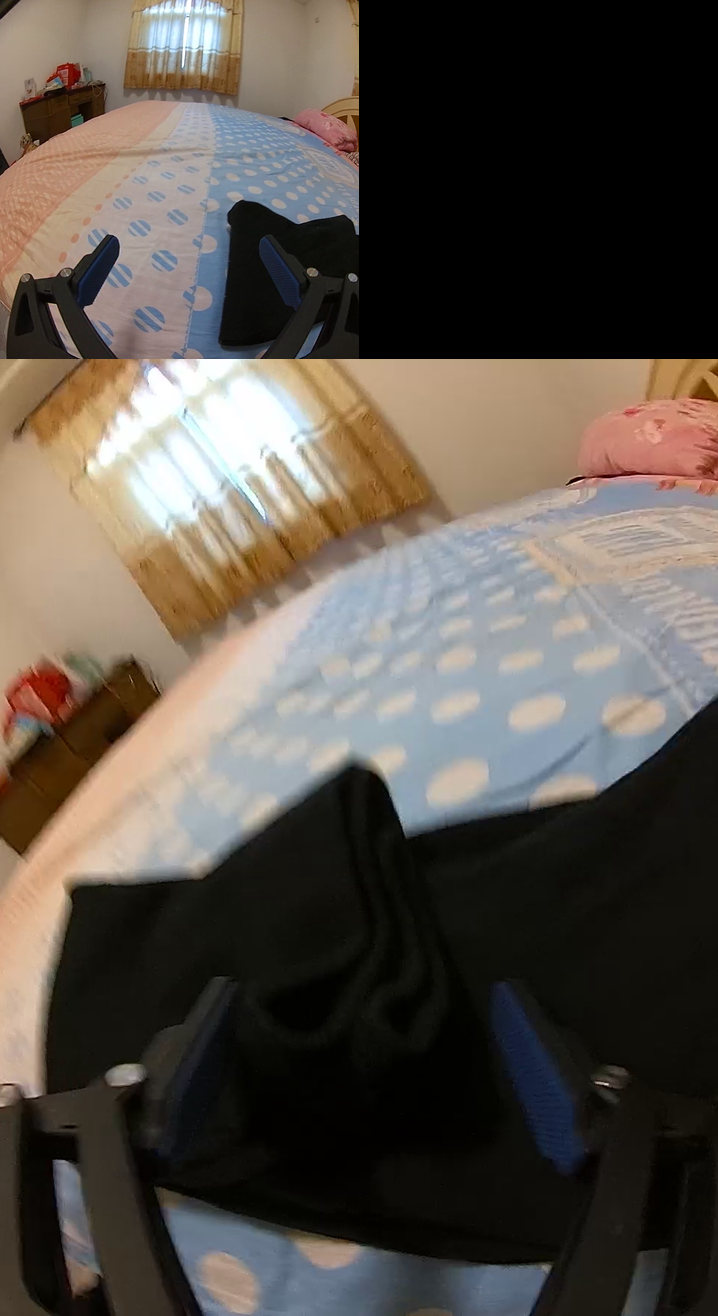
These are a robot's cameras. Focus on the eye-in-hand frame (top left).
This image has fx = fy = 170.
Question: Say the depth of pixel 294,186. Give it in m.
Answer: About 0.331 metres

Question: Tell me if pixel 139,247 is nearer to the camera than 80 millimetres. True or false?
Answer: False

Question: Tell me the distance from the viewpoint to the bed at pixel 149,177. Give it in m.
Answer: About 0.323 metres

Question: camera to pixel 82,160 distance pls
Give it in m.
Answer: About 0.351 metres

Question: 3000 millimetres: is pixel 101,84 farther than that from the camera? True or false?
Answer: False

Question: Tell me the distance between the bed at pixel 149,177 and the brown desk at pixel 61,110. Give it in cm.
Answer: About 171.7 centimetres

